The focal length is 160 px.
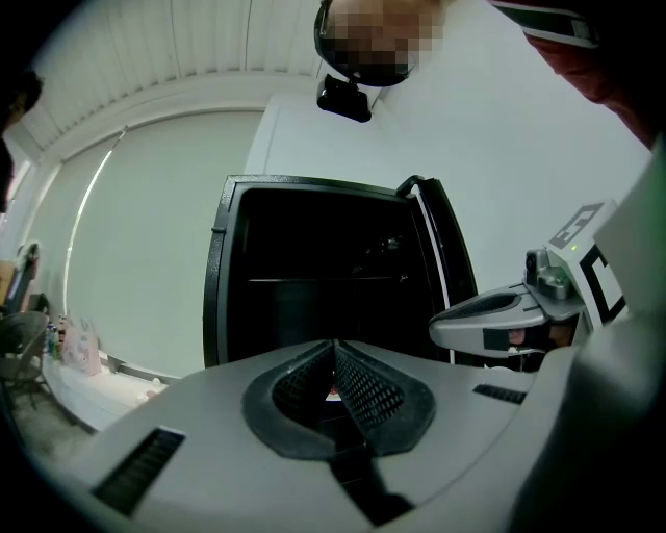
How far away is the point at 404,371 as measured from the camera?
5.6cm

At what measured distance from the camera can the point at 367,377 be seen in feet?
0.216

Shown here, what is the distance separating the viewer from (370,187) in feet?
0.814

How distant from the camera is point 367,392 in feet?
0.214

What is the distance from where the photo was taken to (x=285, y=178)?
21.9 centimetres

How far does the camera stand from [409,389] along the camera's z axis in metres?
0.049

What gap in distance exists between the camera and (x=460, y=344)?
0.116m

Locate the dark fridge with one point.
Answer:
[313, 302]

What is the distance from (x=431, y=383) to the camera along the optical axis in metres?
0.050
